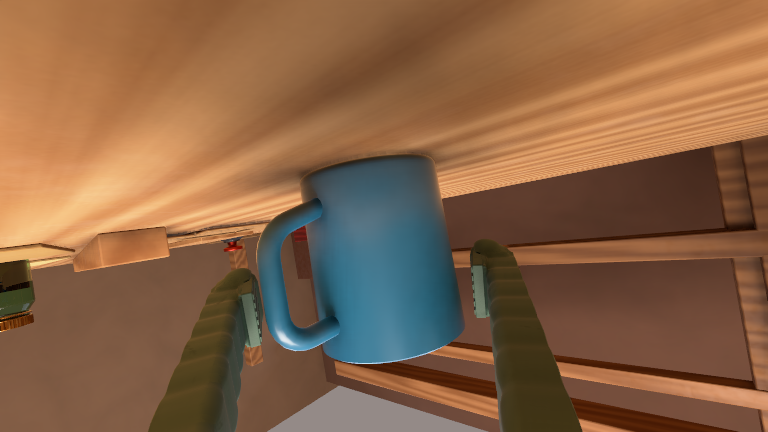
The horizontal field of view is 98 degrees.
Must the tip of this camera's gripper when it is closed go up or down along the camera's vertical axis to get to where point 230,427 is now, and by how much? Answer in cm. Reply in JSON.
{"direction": "down", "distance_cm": 2.8}

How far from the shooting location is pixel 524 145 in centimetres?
22.7

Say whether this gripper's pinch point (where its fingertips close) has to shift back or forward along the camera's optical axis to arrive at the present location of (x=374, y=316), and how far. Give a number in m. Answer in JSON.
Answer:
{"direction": "back", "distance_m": 0.060}

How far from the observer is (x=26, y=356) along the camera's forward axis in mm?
2131

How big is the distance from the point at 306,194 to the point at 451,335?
112mm

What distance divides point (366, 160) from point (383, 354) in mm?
99

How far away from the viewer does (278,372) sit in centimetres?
336.7

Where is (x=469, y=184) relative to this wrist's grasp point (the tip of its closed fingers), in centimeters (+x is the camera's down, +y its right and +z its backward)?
(-9.5, 14.9, -30.6)

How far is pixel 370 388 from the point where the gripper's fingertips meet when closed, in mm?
3446

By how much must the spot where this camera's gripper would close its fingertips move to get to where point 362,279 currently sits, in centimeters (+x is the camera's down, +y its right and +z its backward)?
(-1.2, 0.1, 5.9)

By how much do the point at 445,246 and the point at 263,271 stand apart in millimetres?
98

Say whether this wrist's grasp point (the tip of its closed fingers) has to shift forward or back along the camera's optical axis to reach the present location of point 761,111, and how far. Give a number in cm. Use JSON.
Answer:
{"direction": "forward", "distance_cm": 2.5}

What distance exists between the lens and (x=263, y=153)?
0.443 feet

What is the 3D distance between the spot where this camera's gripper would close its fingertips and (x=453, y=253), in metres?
1.393

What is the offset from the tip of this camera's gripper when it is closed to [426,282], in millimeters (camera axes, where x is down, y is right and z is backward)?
(-10, 34, 55)

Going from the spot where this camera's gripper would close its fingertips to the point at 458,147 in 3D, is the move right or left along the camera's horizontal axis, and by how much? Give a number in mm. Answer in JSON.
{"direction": "right", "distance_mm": 55}

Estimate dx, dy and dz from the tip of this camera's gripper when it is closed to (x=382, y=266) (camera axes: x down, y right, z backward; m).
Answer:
(-0.019, 0.011, 0.060)

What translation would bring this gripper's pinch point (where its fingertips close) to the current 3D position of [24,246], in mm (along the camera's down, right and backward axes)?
(-15, -344, -101)

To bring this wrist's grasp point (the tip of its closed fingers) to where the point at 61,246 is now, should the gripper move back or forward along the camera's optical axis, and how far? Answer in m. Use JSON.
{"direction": "forward", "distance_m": 0.193}

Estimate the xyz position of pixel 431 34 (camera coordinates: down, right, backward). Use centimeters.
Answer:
(-3.6, 0.9, -6.6)
